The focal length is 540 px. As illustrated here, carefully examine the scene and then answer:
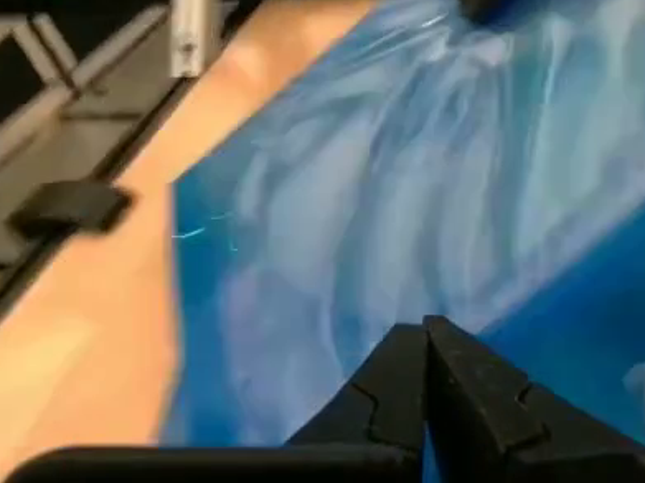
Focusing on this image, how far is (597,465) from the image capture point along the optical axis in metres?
0.040

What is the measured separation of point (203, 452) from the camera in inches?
1.44

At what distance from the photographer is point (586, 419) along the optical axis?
6.2cm

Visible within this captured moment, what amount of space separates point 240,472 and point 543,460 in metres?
0.032

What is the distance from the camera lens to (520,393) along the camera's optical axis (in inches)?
2.74

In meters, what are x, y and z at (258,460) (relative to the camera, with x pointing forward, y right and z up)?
(0.036, -0.004, -0.014)

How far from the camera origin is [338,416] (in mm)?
65

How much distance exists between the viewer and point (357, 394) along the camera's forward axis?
0.071 metres

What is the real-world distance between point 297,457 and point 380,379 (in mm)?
42

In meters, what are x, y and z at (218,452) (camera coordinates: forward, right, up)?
(0.037, -0.007, -0.014)

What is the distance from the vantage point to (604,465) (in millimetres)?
39

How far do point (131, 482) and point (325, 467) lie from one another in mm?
13

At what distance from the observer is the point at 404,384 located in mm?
74

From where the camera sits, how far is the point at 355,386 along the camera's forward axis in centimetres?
7.4

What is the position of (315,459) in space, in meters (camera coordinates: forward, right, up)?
(0.035, 0.000, -0.014)
